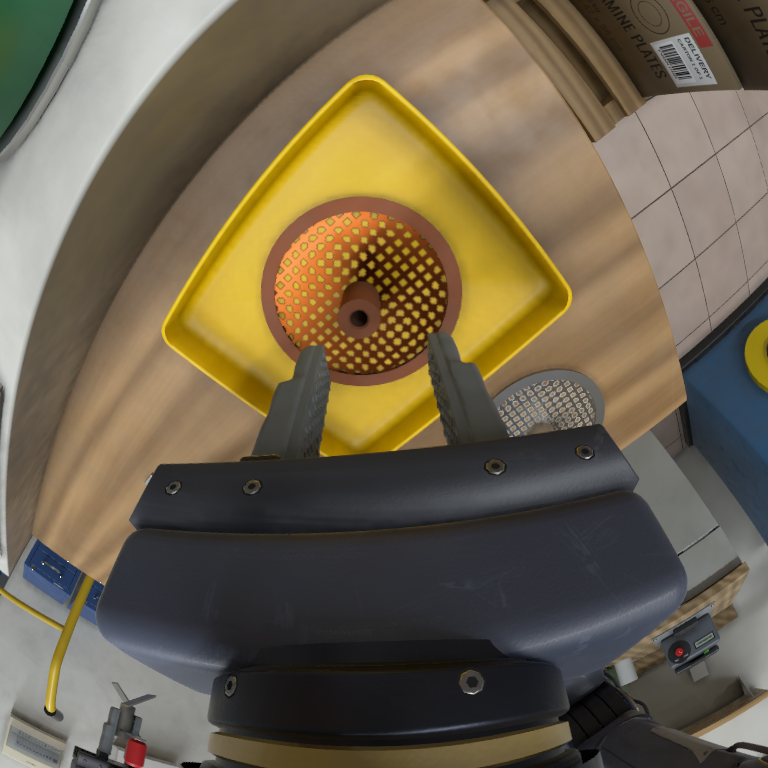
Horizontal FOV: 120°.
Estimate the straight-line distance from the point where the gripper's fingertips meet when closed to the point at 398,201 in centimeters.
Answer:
9.2

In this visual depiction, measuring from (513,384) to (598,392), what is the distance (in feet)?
0.26

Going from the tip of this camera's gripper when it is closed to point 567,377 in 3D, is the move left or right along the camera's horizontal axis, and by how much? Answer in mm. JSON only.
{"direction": "right", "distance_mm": 139}

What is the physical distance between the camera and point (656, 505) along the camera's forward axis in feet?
3.22

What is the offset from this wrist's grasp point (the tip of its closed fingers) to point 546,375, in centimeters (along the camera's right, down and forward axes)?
(12.1, 0.5, 8.5)

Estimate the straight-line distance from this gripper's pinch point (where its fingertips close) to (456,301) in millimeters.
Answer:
78

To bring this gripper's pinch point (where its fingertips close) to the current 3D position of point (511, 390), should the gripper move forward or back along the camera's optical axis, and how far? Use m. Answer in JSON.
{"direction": "forward", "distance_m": 0.091}

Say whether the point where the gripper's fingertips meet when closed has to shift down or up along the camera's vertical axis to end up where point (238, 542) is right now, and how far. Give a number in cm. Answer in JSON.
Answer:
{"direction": "down", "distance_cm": 4.0}

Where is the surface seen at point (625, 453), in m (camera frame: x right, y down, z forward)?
(0.946, 0.272, 1.206)

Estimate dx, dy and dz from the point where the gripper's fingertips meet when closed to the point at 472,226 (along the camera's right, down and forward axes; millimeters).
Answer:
(54, -79, 30)

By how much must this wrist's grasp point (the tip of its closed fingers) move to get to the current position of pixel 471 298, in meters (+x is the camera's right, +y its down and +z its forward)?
(0.057, -0.041, 0.054)

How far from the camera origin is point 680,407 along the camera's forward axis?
1306mm

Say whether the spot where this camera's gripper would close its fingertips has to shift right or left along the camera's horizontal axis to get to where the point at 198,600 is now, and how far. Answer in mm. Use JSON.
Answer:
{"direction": "left", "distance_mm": 28}

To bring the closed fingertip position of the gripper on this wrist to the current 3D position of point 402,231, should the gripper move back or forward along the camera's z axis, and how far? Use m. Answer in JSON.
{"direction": "forward", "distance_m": 0.028}

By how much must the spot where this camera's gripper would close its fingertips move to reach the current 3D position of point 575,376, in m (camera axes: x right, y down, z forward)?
(0.146, 0.006, 0.086)

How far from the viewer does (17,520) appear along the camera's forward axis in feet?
0.86

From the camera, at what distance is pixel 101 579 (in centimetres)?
46.2

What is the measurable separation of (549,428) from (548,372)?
49 millimetres

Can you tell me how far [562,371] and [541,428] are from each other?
0.163 feet

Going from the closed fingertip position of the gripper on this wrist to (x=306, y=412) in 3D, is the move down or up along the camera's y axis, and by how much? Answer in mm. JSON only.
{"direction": "down", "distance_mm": 21}
